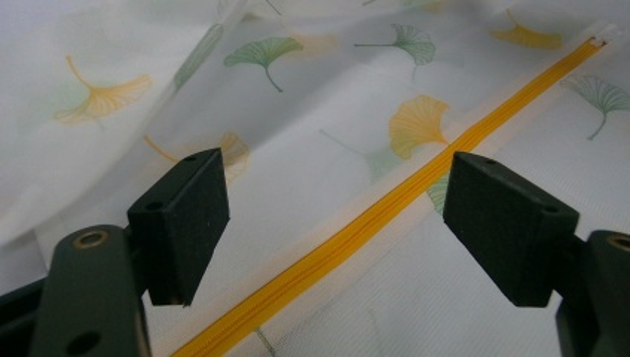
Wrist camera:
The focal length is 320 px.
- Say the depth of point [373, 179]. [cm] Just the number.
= 17.1
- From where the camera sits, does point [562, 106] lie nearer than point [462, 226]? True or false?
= false
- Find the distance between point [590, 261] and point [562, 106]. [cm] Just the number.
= 19.1
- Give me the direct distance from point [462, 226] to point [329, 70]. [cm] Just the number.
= 15.8
